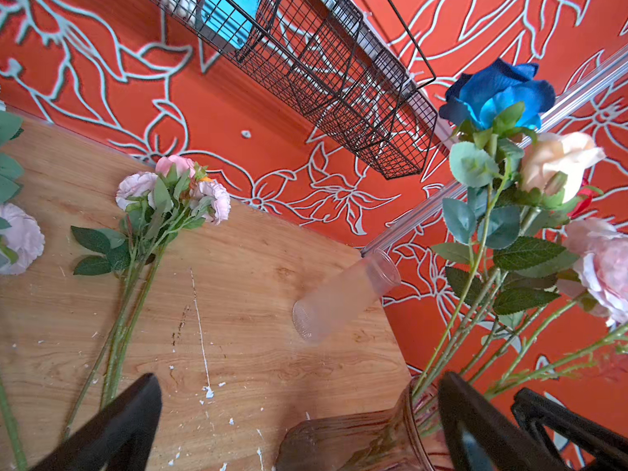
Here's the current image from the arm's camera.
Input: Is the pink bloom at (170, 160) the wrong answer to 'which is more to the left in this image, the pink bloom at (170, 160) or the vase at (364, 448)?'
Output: No
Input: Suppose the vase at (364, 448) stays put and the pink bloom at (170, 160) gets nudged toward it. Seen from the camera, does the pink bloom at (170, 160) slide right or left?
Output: Right
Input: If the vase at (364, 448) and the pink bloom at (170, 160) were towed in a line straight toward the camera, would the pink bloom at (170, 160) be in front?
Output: No
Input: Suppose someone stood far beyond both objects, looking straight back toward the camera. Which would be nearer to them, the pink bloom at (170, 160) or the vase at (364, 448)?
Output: The pink bloom
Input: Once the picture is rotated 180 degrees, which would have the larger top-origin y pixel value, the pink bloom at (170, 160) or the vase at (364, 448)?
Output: The pink bloom
